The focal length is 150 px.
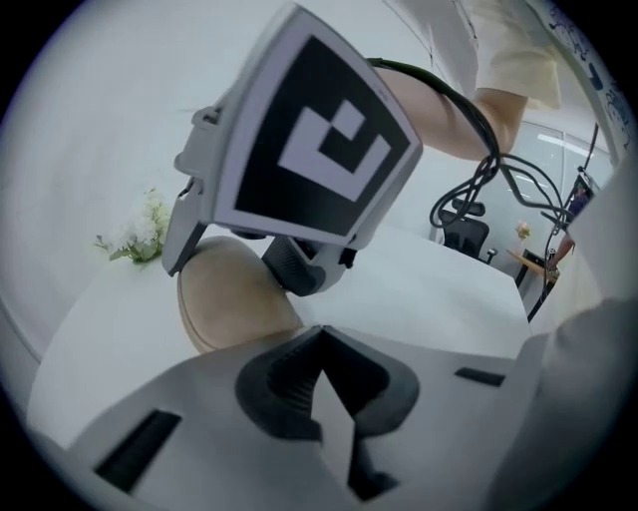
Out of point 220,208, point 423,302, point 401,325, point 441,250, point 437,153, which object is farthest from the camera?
point 437,153

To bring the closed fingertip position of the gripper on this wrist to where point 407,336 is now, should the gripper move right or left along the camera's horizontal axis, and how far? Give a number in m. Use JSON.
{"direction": "right", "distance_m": 0.079}

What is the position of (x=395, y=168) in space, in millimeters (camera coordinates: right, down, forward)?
(41, -48, 72)

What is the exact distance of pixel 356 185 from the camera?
0.067 m

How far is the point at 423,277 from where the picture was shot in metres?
0.233

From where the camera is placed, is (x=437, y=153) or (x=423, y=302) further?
(x=437, y=153)

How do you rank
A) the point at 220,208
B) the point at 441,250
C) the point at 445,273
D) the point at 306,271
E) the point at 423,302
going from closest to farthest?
the point at 220,208
the point at 306,271
the point at 423,302
the point at 445,273
the point at 441,250

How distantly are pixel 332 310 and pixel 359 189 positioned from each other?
0.433 ft

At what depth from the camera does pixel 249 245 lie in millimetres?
308

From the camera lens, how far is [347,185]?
0.213 ft

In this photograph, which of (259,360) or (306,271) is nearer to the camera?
(259,360)

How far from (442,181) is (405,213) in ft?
2.085

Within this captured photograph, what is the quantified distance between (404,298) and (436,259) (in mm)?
209

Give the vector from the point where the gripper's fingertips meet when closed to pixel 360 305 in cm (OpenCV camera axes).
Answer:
(3.9, 0.7, 6.0)

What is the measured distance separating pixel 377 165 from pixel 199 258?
14.7 cm

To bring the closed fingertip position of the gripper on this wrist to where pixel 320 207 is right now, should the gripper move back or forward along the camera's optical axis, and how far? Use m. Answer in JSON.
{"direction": "back", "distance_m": 0.044}

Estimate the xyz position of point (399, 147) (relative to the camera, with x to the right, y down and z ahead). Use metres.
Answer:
(0.041, -0.056, 0.063)

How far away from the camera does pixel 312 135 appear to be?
0.042 metres

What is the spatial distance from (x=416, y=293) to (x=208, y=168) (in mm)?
247

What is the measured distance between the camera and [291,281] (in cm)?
12.7

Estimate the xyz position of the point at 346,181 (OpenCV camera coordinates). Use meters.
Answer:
(0.012, -0.033, 0.063)

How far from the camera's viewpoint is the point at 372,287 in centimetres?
20.5

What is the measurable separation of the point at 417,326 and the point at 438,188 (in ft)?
6.363

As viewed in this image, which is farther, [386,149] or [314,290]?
[314,290]

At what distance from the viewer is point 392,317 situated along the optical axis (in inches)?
6.00

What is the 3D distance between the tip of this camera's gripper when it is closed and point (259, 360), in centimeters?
7.1

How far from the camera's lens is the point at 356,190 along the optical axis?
7.0cm
